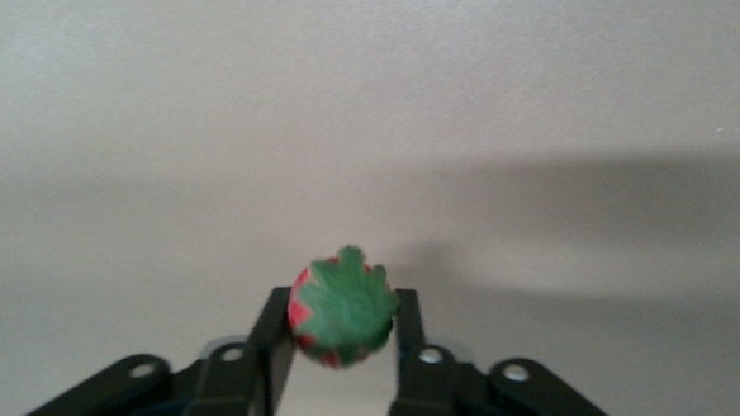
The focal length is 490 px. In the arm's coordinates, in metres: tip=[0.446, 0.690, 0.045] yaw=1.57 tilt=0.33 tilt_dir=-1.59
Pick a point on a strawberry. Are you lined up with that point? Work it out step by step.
Strawberry: pixel (344, 310)
Spot straight below the gripper: (346, 317)
Offset right in the image ≈ 0.010 m
Offset up in the image ≈ 0.015 m
Image right, in the arm's axes = (cos(yaw), sin(yaw)) = (cos(1.57), sin(1.57)) = (0.001, 1.000)
Image up, in the arm's axes = (-sin(yaw), cos(yaw)) = (-1.000, 0.001)
Move = offset right × image right + offset up × image up = 0.010 × (0.001, 1.000) + 0.015 × (-1.000, 0.001) = (-0.015, 0.010) m
Goal = tip + move = (0.446, 0.690) + (-0.015, 0.010) = (0.431, 0.700) m
Distance to move = √((-0.015)² + 0.010²) = 0.018 m
Lined up (within 0.02 m)? 0.018 < 0.02, so yes
